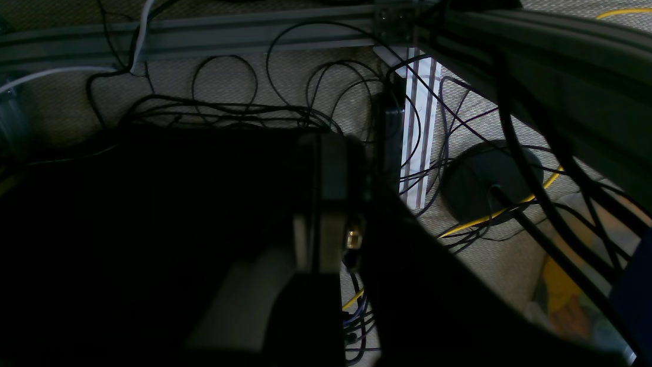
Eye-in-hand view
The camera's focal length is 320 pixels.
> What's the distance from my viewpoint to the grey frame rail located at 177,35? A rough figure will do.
Estimated at 21 inches.
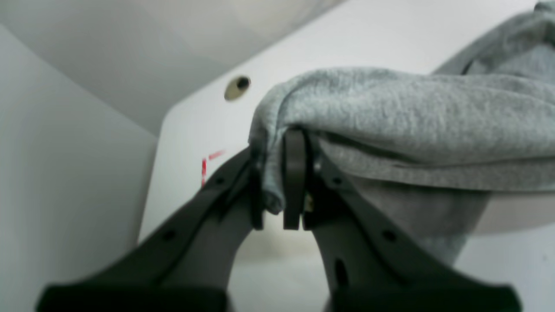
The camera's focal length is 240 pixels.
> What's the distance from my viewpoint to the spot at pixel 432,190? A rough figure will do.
Estimated at 8 inches.
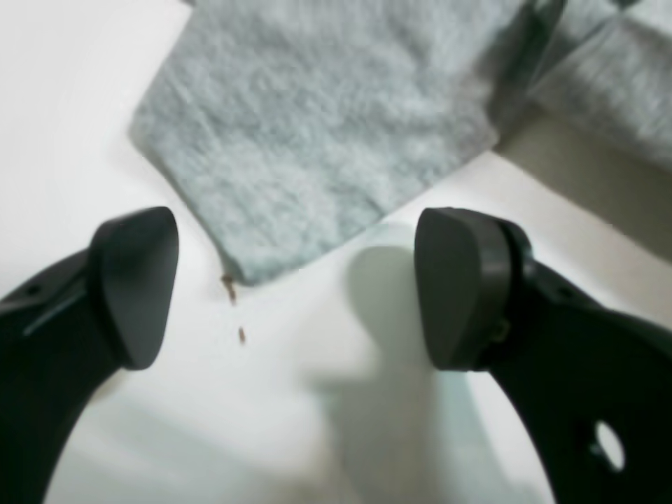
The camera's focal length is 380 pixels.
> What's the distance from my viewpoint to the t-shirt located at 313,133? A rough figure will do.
Estimated at 5 inches.
